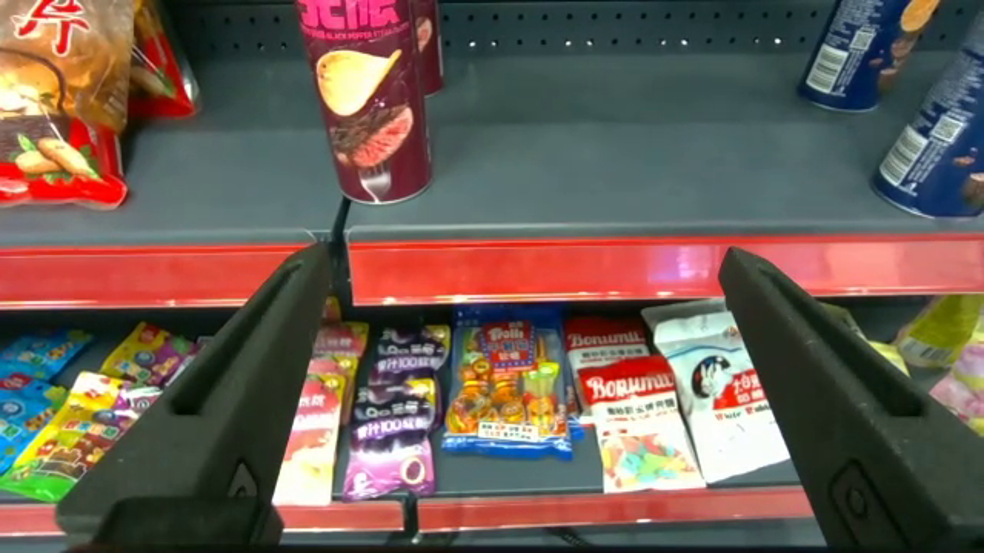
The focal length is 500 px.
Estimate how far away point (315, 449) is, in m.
0.632
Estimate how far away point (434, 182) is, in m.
0.349
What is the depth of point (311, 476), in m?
0.617
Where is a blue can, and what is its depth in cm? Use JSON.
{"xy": [930, 169], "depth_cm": 31.9}
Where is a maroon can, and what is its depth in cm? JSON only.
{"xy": [360, 31], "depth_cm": 25.6}
